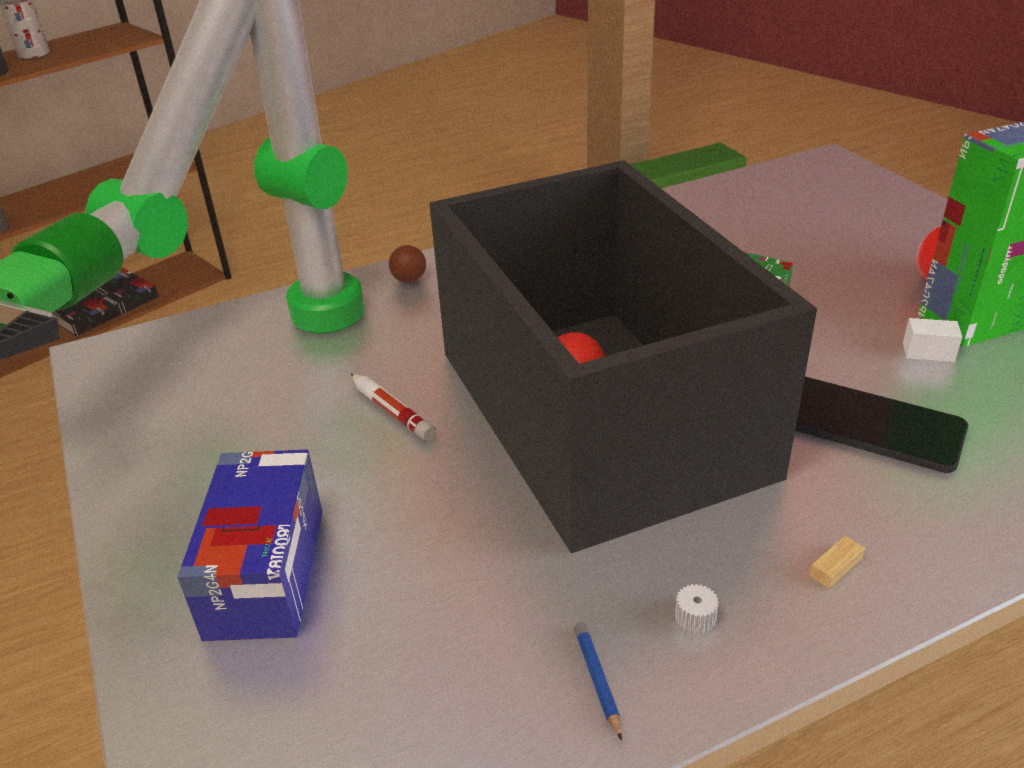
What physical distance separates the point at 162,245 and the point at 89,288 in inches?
4.22

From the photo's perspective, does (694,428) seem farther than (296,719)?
Yes

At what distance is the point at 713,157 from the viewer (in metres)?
2.33

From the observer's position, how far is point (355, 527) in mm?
763

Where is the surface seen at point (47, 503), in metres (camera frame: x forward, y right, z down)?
(1.828, -0.908, 0.234)

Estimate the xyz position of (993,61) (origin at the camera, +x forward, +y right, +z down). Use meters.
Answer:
(3.095, 1.593, -1.067)

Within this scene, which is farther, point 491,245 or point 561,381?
point 491,245

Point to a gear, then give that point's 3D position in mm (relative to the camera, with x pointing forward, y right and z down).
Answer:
(696, 608), at (660, 130, 158)

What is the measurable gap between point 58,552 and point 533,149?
1987 mm

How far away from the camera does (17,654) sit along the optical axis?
1.54 m

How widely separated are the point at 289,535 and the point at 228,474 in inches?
3.37

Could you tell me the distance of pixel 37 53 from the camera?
2033 millimetres

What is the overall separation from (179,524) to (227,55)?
407mm

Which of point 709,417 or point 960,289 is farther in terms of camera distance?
point 960,289

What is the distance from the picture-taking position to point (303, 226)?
0.94 m

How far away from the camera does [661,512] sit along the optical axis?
2.448 ft

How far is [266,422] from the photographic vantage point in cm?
87.9

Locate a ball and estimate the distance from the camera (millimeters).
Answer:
(407, 264), 1045 millimeters

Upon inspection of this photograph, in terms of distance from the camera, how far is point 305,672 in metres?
0.65
